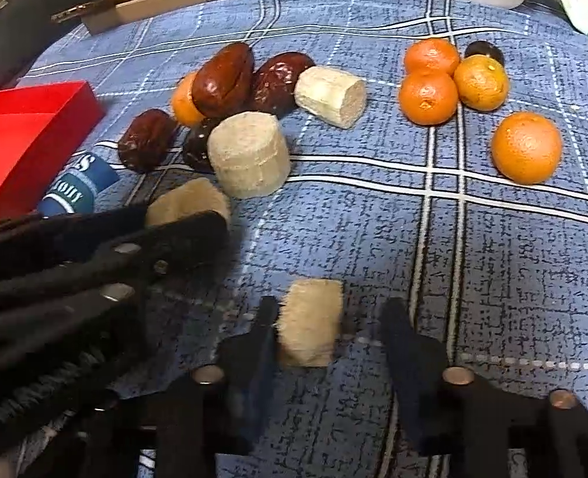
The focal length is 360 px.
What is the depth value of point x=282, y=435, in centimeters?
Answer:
11.0
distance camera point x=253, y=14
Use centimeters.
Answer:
29.6
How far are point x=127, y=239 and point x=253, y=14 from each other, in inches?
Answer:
11.3
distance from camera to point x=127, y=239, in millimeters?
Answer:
107
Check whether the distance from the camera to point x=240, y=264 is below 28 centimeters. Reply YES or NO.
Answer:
YES.
